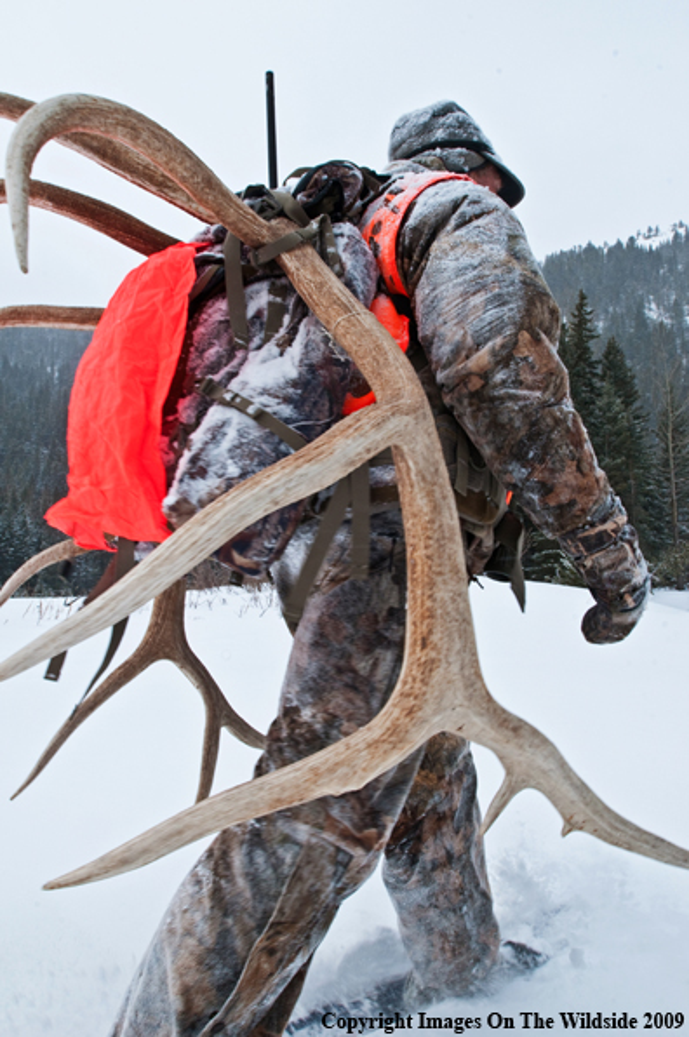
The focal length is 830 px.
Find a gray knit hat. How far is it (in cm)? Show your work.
Location: (449, 143)
Edge pixels: (401, 117), (522, 185)
Apparent size = √((522 − 401)² + (185 − 117)²) = 139 px
Actual size ≈ 25.1 cm
Depth = focal length × actual size / apparent size = 830 × 25.1 / 139 = 149.9 cm
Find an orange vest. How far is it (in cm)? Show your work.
Location: (387, 256)
Edge pixels: (359, 409), (409, 173)
Apparent size = √((409 − 359)² + (409 − 173)²) = 241 px
Actual size ≈ 37.2 cm
Depth = focal length × actual size / apparent size = 830 × 37.2 / 241 = 128.1 cm
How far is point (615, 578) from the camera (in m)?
1.31
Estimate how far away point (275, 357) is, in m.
1.18
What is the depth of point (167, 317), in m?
1.18
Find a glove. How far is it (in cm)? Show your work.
Location: (609, 576)
Edge pixels: (615, 498), (616, 641)
Apparent size = √((616 − 615)² + (641 − 498)²) = 143 px
Actual size ≈ 22.7 cm
Depth = focal length × actual size / apparent size = 830 × 22.7 / 143 = 131.8 cm
